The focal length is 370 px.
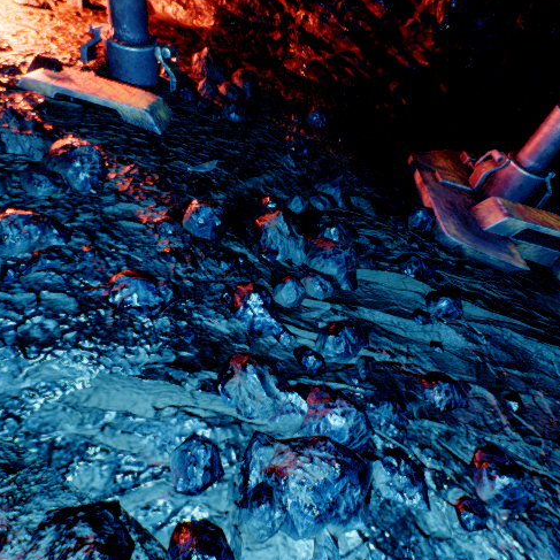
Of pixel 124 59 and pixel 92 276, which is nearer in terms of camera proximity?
pixel 92 276

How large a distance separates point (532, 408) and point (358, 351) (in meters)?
0.95

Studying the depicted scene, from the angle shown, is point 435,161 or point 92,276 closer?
point 92,276

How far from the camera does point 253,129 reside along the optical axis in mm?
3052

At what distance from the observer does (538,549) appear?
4.04ft

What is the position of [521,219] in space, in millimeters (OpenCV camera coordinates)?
(1838, -452, 2725)

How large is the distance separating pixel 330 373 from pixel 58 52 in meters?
3.17

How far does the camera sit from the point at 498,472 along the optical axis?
1.33 meters

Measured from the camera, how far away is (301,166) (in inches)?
113

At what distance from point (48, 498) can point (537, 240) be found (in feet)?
11.3

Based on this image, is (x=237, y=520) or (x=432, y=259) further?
(x=432, y=259)

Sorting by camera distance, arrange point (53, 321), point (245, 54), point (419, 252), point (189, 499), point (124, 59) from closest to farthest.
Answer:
point (189, 499), point (53, 321), point (419, 252), point (124, 59), point (245, 54)

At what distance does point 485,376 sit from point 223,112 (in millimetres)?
2639

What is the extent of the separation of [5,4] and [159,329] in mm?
3887

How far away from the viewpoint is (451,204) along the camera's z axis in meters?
3.00

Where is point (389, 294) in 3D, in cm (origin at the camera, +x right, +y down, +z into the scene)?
(66, 10, 216)

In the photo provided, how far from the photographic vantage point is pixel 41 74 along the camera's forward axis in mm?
2516

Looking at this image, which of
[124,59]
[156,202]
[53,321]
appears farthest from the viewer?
[124,59]

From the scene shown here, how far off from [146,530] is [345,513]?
630 millimetres

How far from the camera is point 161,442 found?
1.25 metres

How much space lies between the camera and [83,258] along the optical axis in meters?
1.66

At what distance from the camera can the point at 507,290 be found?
2.46 metres

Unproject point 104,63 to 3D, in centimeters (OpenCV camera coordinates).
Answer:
(-137, -168, 312)
